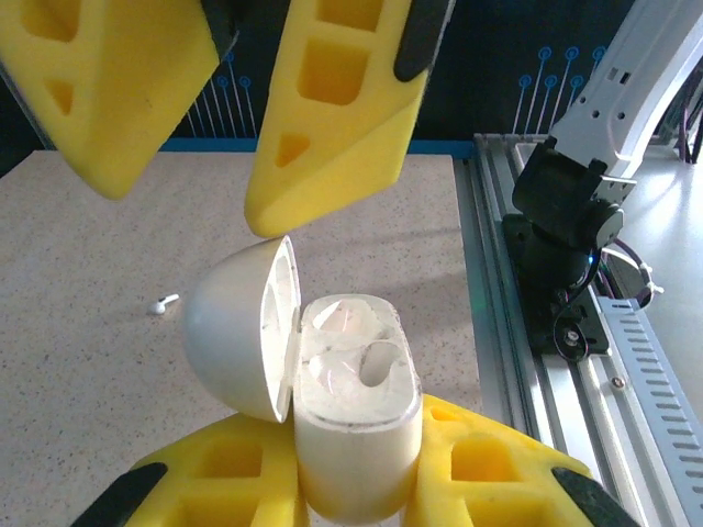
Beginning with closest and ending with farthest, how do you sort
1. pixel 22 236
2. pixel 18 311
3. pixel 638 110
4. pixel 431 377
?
pixel 638 110 → pixel 431 377 → pixel 18 311 → pixel 22 236

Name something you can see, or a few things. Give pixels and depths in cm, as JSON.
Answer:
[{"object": "whitish earbud", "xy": [163, 305], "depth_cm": 45.0}, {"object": "metal rail", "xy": [494, 329], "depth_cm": 43.1}, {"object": "white charging case", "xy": [357, 428], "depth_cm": 5.7}]

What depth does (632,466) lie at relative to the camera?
32.1 centimetres

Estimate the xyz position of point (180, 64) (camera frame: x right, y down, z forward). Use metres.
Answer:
(-0.040, -0.047, 0.100)

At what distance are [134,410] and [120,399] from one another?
20 mm

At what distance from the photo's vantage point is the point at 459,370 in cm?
38.7

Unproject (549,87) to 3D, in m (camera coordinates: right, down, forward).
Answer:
(0.291, -0.258, 0.623)

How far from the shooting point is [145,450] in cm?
34.8

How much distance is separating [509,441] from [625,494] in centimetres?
33.0

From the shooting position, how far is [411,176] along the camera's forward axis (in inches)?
24.30

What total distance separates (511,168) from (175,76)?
1.960ft

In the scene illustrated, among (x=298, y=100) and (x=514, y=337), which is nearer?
(x=298, y=100)

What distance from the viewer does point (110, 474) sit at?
0.335 meters

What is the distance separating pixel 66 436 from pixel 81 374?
61 mm

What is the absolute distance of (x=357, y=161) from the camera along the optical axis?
3.03 inches

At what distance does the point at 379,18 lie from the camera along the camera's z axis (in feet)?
0.227

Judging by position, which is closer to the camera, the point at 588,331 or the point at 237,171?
the point at 588,331

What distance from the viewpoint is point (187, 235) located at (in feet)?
1.784
